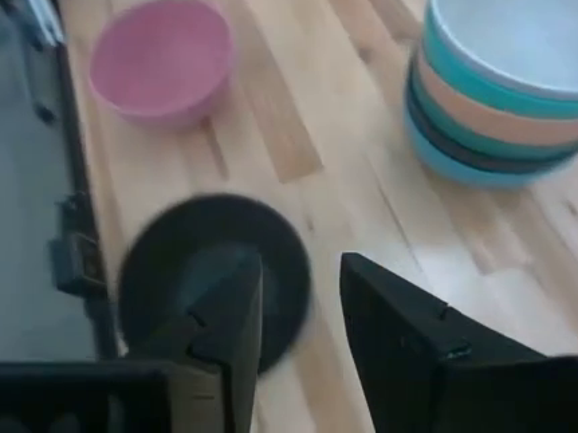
Question: Vertical offset of the pink bowl at <164, 51> w.r.t. gripper axis, tool frame.
Answer: 3.4 cm up.

Question: From the wrist camera view, how far is the teal bowl at <533, 106> from the fingertips?
Answer: Roughly 23.3 cm.

Question: How far to the side of the end effector does the pink bowl at <164, 51> lie?
Answer: Estimate: 11.7 cm left.

Question: Gripper-frame vertical error to the white bowl at <559, 19>?
Answer: Moving 6.5 cm up aligns it.

Question: What distance along the pointing axis separates the jaws from the black bowl at <211, 232>?
Answer: Approximately 24.5 cm.

Question: Camera-to-white bowl at <559, 19> range?
Answer: Roughly 32.2 cm from the viewpoint.

Question: What is the projected distance from the fingertips to the pink bowl at <164, 51> along the approach direction?
Answer: 41.4 cm ahead.

